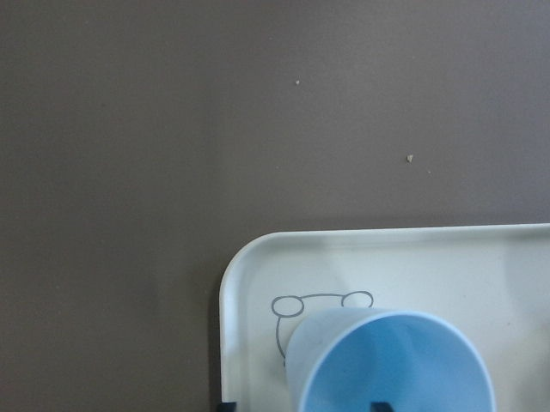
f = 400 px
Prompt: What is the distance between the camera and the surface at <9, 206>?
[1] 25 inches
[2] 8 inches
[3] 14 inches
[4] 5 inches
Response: 2

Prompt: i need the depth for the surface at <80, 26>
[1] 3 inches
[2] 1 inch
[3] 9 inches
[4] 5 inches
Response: 3

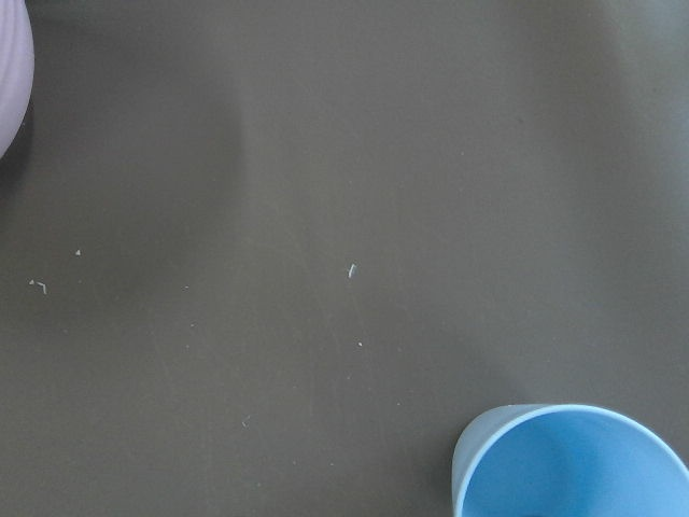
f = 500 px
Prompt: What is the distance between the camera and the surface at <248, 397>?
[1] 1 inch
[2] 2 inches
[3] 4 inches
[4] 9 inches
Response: 4

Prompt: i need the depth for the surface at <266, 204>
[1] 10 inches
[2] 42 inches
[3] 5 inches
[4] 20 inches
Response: 1

